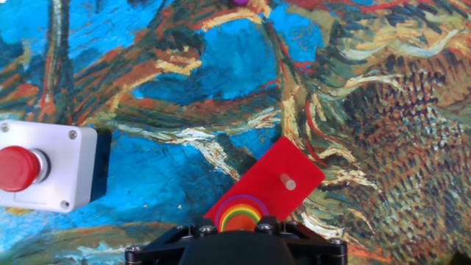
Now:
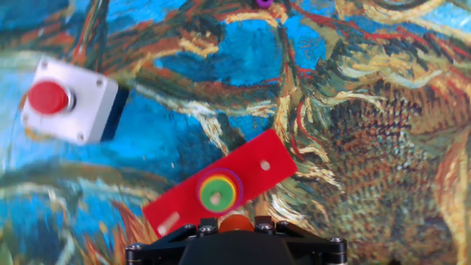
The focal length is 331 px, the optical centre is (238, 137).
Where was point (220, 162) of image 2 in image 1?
[233, 189]
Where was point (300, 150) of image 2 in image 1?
[320, 155]
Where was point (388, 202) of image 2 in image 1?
[434, 190]
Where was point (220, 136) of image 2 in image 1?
[225, 160]
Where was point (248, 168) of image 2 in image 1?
[267, 190]
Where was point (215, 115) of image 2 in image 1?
[214, 138]
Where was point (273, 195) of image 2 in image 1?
[302, 214]
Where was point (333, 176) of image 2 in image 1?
[364, 176]
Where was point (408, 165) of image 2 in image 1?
[445, 143]
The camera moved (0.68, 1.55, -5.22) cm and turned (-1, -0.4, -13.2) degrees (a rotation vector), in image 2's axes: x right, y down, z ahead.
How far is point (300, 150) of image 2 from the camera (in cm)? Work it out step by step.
In image 1: (320, 155)
Lens distortion: small
With the camera's turn undone = (320, 155) rotated by (1, 0.4, 13.2) degrees = (317, 168)
Parallax in y = 168 − 150 = 18 px
Pixels from centre = 168 − 137 = 31 px
Depth = (focal length × move down − pixels from centre × move ahead) / parallax = (331 × 1.55 − 31 × (-5.22)) / 18 = (513.05 − (-161.82)) / 18 = 674.87 / 18 = 37.5 cm
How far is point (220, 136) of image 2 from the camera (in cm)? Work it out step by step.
In image 1: (225, 160)
Lens distortion: small
With the camera's turn undone = (225, 160) rotated by (1, 0.4, 13.2) degrees = (223, 151)
Parallax in y = 151 − 136 = 15 px
Pixels from centre = 151 − 137 = 14 px
Depth = (focal length × move down − pixels from centre × move ahead) / parallax = (331 × 1.55 − 14 × (-5.22)) / 15 = (513.05 − (-73.08)) / 15 = 586.13 / 15 = 39.1 cm
